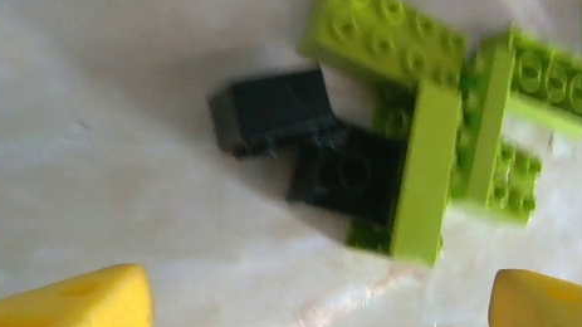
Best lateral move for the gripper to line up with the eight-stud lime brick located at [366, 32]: right.
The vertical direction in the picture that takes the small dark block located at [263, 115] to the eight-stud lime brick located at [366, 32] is up.
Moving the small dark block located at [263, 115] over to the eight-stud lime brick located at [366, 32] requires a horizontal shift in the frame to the right.
